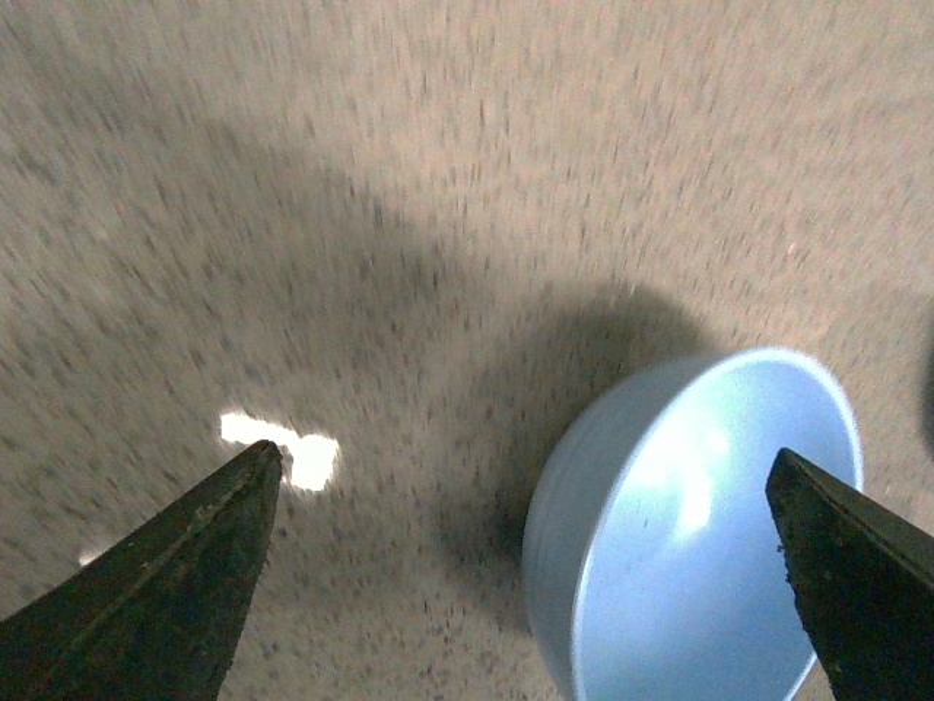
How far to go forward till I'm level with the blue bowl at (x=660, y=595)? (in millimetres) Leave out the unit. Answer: 60
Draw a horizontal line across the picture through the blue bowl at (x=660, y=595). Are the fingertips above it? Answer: yes
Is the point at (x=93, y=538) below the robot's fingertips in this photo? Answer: yes
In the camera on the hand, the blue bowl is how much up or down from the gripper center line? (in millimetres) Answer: down: 112
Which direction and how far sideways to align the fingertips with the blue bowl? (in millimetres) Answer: right: 60
